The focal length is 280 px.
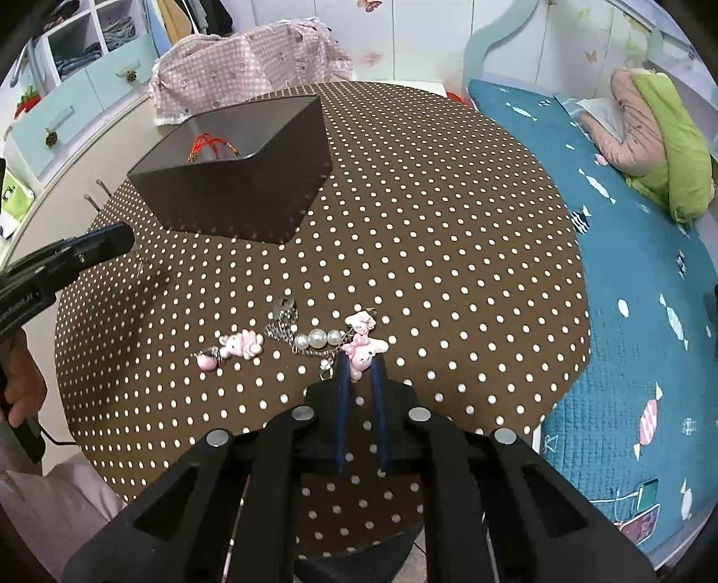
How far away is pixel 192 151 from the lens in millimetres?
178

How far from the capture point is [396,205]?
18.8 cm

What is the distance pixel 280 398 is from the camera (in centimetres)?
12.7

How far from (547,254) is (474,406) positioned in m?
0.114

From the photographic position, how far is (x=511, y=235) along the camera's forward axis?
16.6 cm

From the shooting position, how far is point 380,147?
0.762 feet

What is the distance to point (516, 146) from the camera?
22.7 centimetres

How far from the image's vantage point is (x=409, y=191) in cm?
19.5

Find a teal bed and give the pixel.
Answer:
[651,292]

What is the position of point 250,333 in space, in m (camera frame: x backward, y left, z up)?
(-0.142, 0.059, -0.022)

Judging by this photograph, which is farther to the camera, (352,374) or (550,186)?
(550,186)

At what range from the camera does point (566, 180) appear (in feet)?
2.042

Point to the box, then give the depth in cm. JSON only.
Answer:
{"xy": [242, 197], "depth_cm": 14.7}

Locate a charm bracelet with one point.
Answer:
(314,341)

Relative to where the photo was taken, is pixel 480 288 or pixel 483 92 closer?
pixel 480 288

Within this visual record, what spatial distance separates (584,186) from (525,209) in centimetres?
77.4

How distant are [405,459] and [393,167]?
212 millimetres

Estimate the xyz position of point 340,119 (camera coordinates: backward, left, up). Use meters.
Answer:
(-0.276, 0.022, 0.201)

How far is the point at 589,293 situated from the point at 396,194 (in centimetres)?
54.4

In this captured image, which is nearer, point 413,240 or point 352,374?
point 352,374
